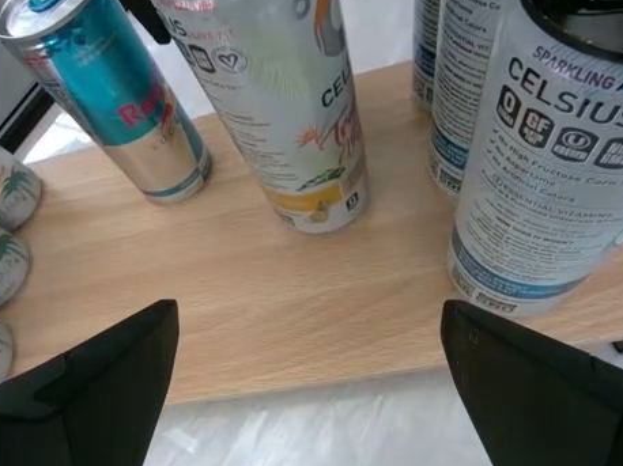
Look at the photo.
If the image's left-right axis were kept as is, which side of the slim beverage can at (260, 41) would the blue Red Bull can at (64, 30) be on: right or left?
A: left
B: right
A
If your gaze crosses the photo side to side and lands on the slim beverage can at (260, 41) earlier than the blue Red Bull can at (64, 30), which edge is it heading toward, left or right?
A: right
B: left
B
